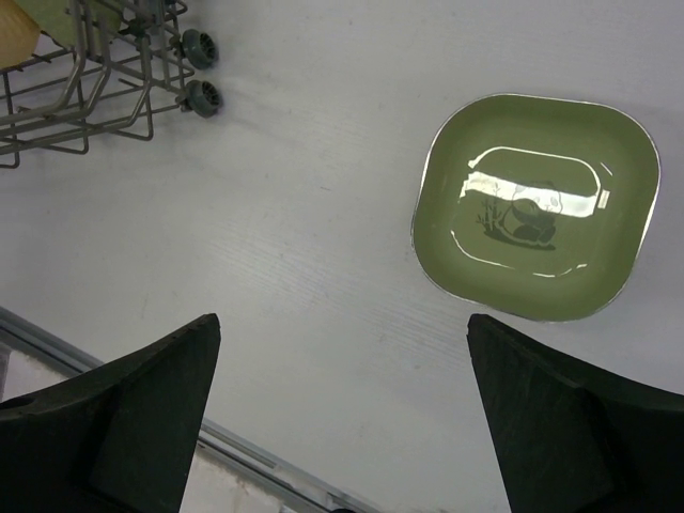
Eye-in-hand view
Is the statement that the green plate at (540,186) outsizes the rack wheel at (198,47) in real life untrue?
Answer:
no
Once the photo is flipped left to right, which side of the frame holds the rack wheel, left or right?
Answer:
right
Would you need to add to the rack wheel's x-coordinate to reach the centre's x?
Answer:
yes
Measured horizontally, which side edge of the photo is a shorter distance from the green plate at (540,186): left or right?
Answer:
right
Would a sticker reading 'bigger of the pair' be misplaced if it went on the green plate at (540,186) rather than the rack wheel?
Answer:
no
